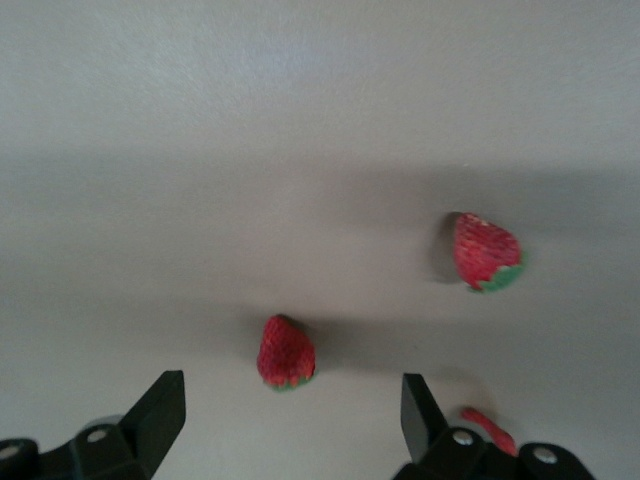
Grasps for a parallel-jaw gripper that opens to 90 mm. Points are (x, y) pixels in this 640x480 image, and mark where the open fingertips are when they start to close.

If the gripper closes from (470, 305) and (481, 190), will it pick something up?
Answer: Yes

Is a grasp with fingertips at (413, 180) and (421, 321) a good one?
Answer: No

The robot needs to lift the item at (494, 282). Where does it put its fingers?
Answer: [[437, 280], [527, 213]]

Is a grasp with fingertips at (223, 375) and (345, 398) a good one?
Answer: No

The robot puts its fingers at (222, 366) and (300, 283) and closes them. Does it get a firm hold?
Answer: No

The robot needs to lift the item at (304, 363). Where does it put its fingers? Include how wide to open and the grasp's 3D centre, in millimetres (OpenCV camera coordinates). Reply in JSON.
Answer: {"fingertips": [[248, 386], [337, 319]], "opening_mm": 70, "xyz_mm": [-18, 63, 215]}

